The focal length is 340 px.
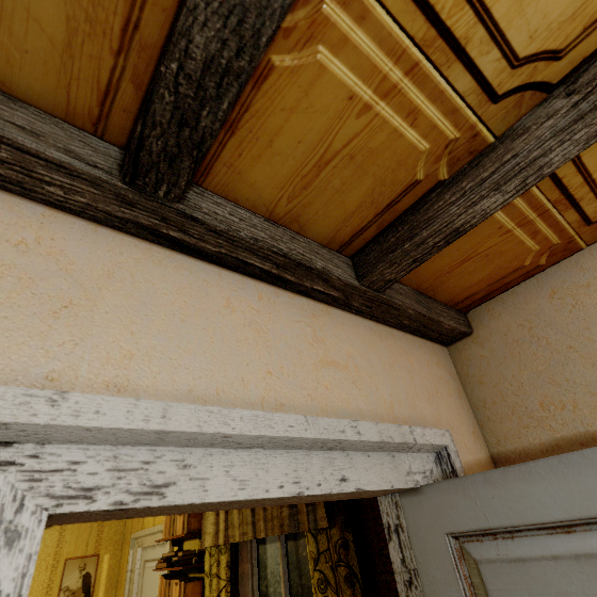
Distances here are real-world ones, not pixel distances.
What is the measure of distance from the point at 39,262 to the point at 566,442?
1.91m

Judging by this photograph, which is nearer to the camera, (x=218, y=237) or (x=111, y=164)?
(x=111, y=164)

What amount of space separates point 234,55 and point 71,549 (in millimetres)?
6584

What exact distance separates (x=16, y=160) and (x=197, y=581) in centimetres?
366

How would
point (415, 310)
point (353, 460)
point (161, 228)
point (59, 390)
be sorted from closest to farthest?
1. point (59, 390)
2. point (161, 228)
3. point (353, 460)
4. point (415, 310)

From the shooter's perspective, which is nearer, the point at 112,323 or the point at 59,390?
the point at 59,390

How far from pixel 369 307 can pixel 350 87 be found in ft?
2.79

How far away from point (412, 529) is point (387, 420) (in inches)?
14.0

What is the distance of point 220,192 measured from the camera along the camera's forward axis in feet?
3.44

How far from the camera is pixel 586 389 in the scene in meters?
1.37

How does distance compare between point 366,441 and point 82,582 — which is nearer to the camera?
point 366,441

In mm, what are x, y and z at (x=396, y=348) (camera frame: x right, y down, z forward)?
(451, 231, 1566)

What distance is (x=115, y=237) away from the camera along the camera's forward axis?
0.95 meters

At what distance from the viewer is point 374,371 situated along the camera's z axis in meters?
1.37

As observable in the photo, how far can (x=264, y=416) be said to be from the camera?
0.87 m

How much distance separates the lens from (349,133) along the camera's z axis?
0.94 m

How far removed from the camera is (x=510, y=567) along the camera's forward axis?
0.91m

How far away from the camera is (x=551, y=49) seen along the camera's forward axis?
0.83 meters

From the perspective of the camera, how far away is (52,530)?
15.8 ft

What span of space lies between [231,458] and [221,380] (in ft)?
0.66

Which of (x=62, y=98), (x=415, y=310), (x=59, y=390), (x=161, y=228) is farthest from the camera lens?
(x=415, y=310)

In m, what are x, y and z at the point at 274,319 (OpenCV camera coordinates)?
(-0.08, 0.07, 1.17)

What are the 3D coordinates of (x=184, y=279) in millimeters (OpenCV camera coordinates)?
(-338, -54, 1022)
